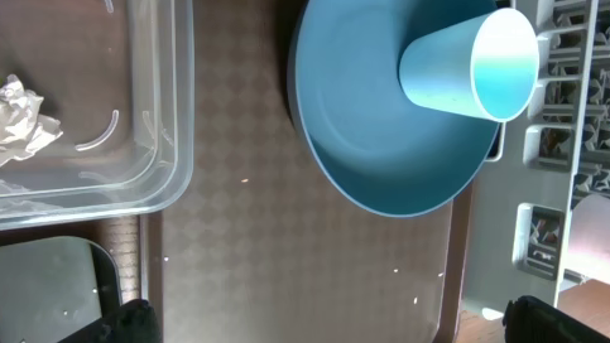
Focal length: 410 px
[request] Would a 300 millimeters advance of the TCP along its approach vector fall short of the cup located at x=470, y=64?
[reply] No
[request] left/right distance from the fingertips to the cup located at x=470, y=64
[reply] 92 millimeters right
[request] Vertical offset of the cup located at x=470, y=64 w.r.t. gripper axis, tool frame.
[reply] 19 millimeters up
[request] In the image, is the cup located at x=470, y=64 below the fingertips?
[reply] No
